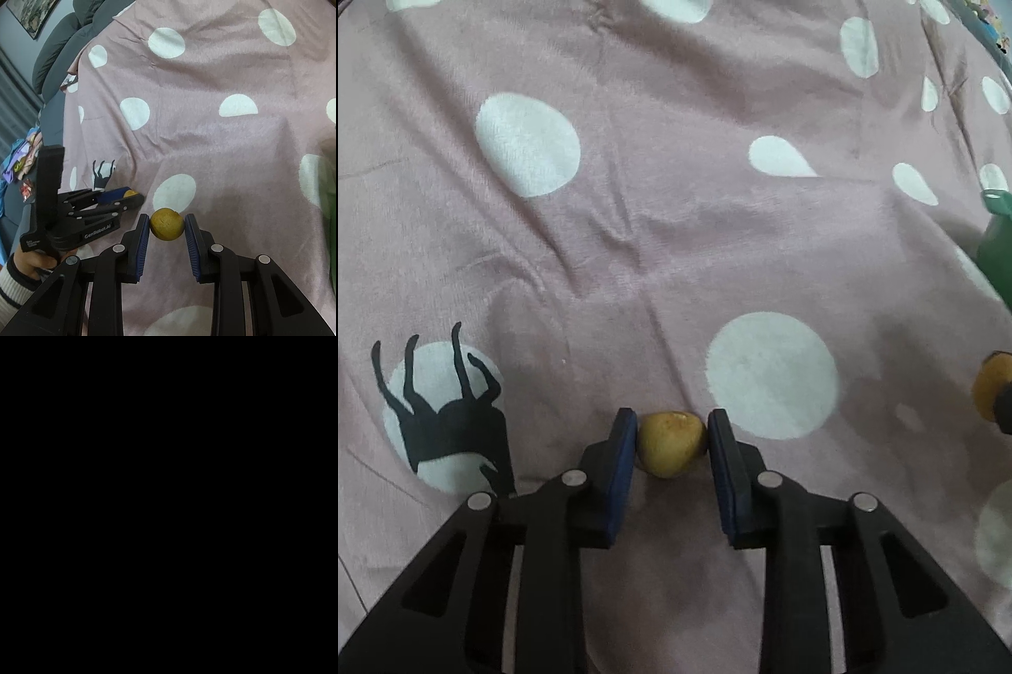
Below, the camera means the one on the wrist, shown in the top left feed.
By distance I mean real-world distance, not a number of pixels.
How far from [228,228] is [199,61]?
10.11 inches

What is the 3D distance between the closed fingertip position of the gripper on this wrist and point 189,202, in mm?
79

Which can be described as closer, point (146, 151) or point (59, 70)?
point (146, 151)

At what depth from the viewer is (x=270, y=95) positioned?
213 mm

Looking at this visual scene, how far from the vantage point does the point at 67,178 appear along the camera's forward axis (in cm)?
42.9

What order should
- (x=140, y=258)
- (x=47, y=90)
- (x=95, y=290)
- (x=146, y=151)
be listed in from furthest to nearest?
(x=47, y=90), (x=146, y=151), (x=140, y=258), (x=95, y=290)

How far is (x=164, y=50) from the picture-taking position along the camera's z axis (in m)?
0.233

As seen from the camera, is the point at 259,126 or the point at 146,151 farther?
the point at 146,151

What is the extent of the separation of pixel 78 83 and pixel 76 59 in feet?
0.317

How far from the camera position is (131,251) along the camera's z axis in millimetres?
74

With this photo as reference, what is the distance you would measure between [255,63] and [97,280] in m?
0.318

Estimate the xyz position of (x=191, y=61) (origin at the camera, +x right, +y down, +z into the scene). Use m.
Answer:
(0.040, -0.186, 0.230)

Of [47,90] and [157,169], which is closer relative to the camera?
[157,169]

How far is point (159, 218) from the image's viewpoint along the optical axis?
0.365 feet

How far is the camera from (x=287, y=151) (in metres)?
0.140

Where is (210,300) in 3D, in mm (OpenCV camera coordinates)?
(39, 118, 103)

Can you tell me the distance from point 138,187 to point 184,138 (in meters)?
0.114

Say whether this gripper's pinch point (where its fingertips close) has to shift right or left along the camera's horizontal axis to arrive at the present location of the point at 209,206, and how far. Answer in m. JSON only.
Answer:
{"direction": "right", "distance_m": 0.049}

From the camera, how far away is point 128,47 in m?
0.256

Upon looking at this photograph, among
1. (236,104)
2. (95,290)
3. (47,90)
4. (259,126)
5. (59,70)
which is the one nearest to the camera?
(95,290)

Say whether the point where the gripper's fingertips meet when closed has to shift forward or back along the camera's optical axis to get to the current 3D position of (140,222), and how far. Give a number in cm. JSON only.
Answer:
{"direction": "back", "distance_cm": 2.2}

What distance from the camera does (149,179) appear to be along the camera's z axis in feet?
0.901

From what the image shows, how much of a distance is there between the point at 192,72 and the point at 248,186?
213 mm

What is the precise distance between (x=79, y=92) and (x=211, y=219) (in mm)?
423

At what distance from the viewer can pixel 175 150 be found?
0.277m

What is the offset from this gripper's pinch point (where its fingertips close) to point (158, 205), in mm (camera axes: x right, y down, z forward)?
(-14, 10, 100)

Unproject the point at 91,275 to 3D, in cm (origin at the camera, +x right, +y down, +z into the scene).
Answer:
(-3.8, 5.2, 5.8)
